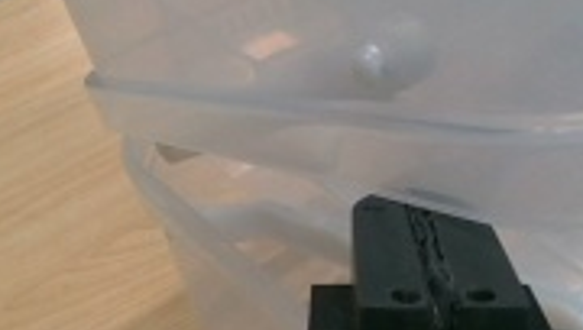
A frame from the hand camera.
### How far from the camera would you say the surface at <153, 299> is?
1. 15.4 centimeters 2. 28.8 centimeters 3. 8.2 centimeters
2

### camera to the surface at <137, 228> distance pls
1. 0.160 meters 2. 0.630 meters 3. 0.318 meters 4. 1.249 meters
3

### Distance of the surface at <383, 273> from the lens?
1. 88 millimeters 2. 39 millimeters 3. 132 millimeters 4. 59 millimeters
1

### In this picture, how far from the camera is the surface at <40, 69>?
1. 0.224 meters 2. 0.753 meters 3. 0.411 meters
3

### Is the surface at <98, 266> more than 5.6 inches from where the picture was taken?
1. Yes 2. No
1

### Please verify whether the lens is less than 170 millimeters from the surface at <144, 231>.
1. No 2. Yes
1

